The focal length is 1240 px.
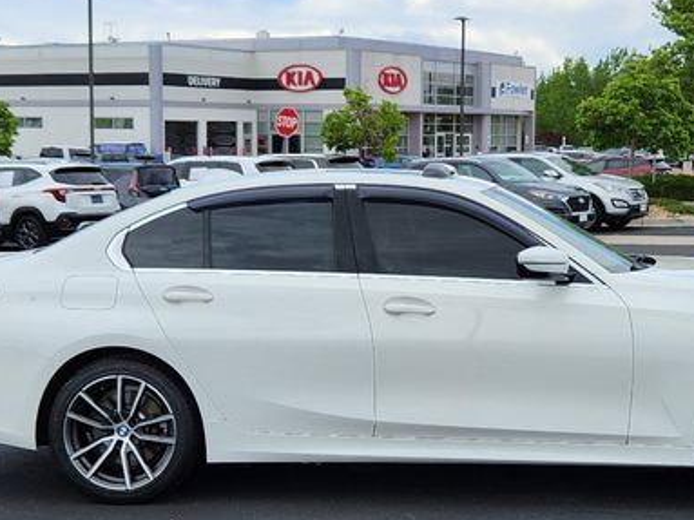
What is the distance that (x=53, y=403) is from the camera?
6.12m

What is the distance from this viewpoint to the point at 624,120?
36625 mm

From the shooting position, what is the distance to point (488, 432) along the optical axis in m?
5.72

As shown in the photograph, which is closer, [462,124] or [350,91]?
[350,91]

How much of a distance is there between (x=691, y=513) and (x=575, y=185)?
20.8 meters

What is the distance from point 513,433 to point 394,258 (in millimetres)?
1012

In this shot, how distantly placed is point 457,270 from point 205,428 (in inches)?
56.0

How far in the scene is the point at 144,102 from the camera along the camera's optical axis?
71886mm

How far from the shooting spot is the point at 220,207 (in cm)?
621

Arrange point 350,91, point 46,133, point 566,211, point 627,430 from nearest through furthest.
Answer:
point 627,430 < point 566,211 < point 350,91 < point 46,133

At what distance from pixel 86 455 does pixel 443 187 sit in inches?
85.5

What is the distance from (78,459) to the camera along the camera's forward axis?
6.06 metres

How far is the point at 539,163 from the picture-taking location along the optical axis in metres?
27.2

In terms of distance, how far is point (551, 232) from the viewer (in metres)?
5.95

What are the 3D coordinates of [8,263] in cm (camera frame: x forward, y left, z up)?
(636, 170, -2)

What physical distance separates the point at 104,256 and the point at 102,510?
1.23m

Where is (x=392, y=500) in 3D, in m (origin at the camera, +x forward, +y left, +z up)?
(6.05, -0.22, -1.19)

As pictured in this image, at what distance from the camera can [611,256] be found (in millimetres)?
6251

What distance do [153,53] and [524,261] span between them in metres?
67.9

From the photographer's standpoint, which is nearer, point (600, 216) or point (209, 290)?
point (209, 290)

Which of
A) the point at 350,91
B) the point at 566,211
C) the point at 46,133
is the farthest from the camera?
the point at 46,133

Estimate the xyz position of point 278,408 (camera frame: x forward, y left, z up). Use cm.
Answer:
(590, 33, -71)

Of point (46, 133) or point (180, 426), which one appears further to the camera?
point (46, 133)
